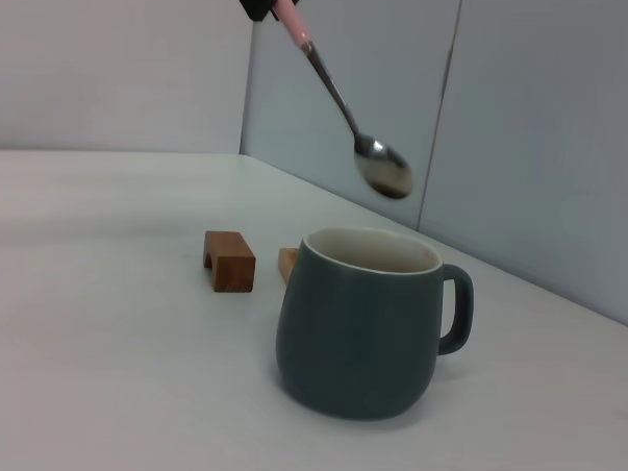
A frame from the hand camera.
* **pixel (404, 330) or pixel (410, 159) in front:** pixel (404, 330)
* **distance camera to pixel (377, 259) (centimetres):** 38.6
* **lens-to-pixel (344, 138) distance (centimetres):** 82.8
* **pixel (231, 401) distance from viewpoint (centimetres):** 34.4
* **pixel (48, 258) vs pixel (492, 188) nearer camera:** pixel (48, 258)
